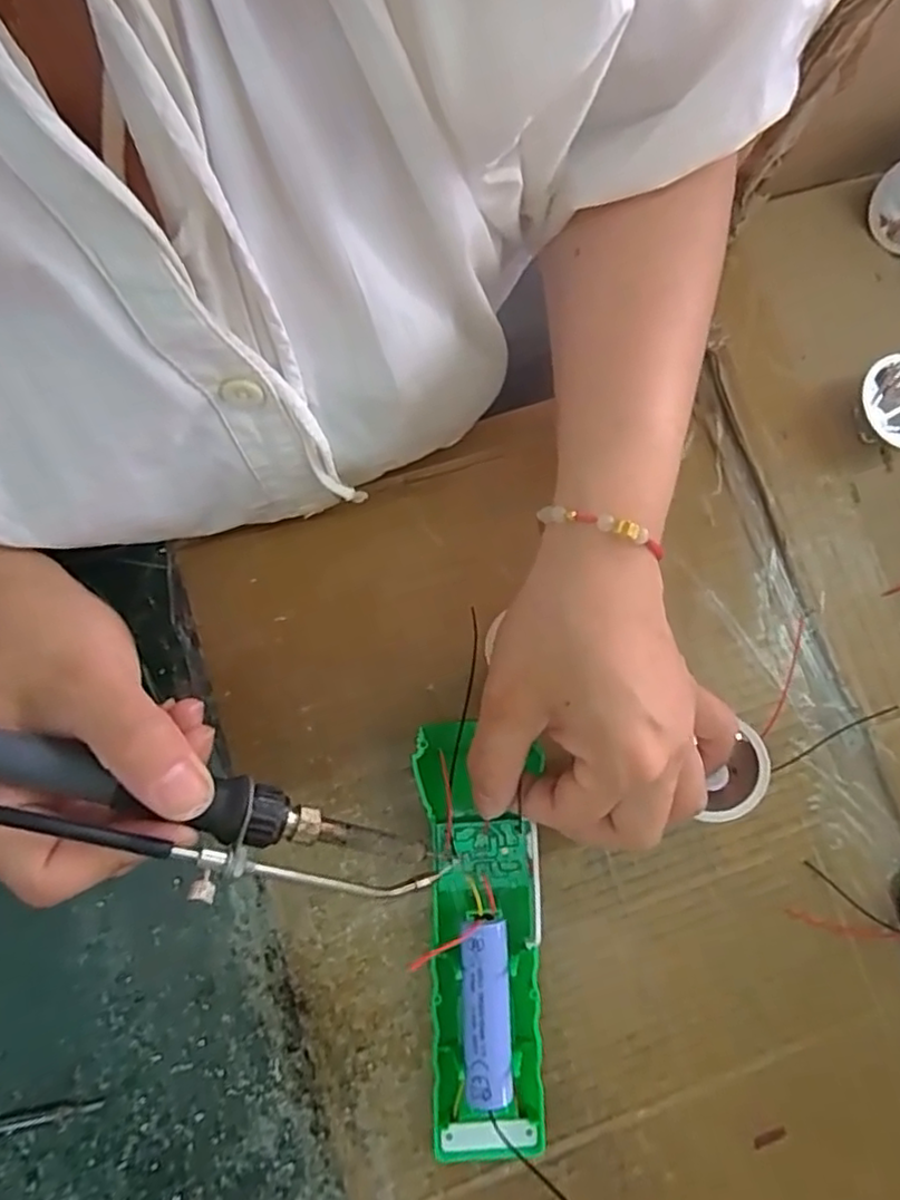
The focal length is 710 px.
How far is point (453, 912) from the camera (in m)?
0.263
